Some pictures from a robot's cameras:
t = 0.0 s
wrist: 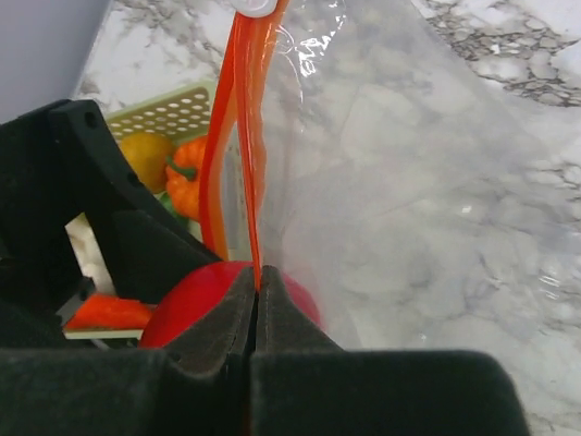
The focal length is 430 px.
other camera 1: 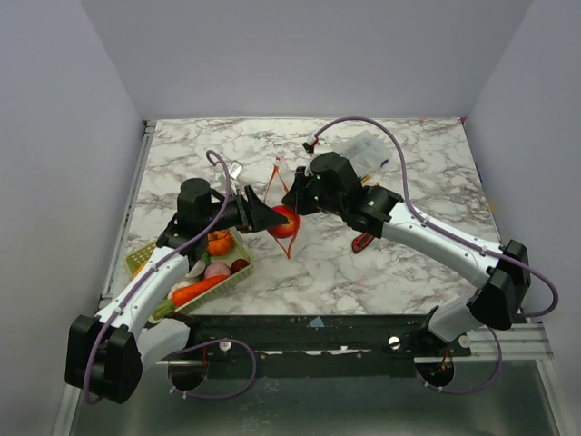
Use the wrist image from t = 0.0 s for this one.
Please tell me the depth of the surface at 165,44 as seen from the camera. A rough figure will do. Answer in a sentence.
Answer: As far as I can tell, the surface at 165,44 is 49 cm from the camera.
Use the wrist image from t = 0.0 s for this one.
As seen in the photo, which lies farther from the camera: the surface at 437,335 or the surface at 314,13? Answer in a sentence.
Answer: Of the surface at 437,335 and the surface at 314,13, the one with the larger depth is the surface at 314,13.
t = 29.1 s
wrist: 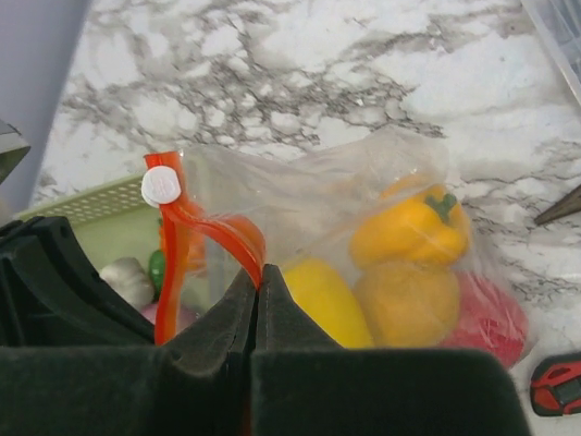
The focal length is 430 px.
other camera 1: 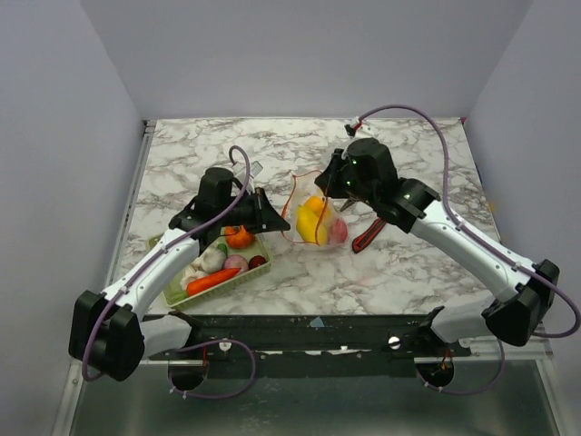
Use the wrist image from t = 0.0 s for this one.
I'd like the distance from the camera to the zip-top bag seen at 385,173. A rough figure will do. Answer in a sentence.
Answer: In camera coordinates, the zip-top bag seen at 385,173 has a depth of 37 cm.
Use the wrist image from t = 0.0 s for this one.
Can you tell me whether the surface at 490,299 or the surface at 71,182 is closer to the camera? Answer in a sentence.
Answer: Between the surface at 490,299 and the surface at 71,182, the one that comes first in depth is the surface at 71,182.
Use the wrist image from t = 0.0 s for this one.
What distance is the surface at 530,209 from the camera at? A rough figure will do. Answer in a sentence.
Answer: The estimated depth of the surface at 530,209 from the camera is 32 cm.
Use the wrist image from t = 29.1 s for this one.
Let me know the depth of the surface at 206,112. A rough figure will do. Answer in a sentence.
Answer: From the lens, the surface at 206,112 is about 51 cm away.
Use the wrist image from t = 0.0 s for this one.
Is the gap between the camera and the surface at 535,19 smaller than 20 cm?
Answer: no
